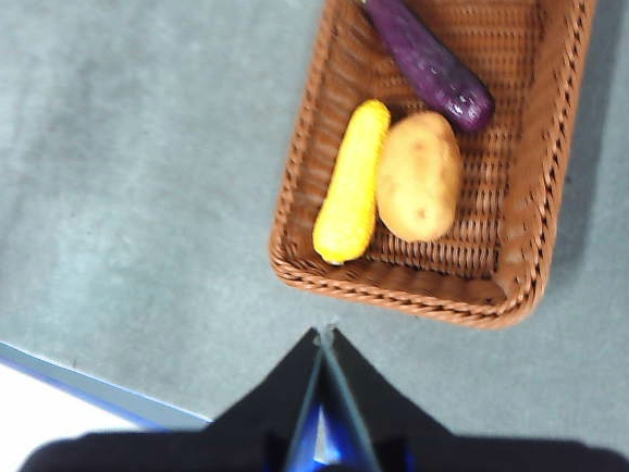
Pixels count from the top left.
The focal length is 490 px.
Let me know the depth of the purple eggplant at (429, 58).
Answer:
36.0 cm, roughly.
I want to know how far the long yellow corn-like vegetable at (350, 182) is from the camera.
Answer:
36.5 cm.
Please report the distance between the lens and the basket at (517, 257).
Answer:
The depth is 31.8 cm.
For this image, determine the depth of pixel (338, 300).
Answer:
Its depth is about 40.8 cm.
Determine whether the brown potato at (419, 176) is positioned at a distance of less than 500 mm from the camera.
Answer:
Yes
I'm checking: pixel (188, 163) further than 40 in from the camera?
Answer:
No
